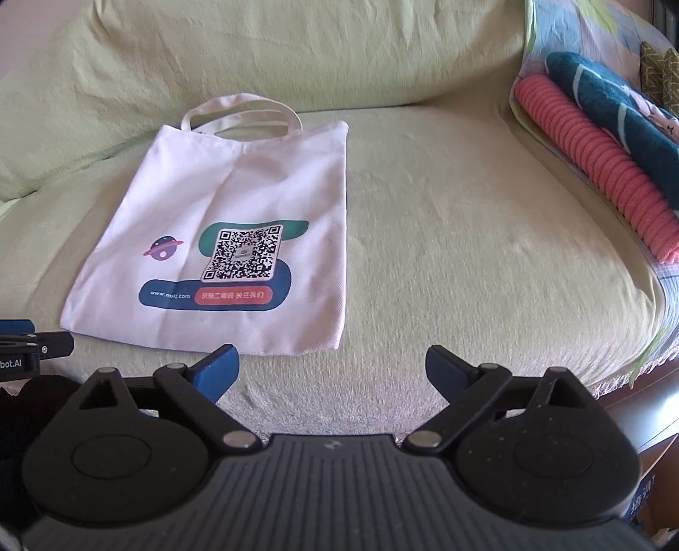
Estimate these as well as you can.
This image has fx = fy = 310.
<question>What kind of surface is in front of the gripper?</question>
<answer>a sofa with a pale green cover</answer>
<question>Which is farther away in this picture, point (502, 181) or point (289, 40)?</question>
<answer>point (289, 40)</answer>
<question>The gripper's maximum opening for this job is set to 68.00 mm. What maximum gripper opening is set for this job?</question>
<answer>68.00 mm</answer>
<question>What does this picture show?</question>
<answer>A black gripper faces a pale tote bag with a QR code lying on a fabric-covered sofa, with folded textiles at the right.</answer>
<question>Along the viewing direction, how far away is point (369, 385)? [cm]</question>
<answer>24.3 cm</answer>
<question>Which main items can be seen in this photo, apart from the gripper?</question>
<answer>tote bag, covered sofa, folded textiles</answer>
<question>how far behind the pale green sofa cover near (467, 233), depth-wise, is point (468, 62)? [cm]</question>
<answer>16.6 cm</answer>
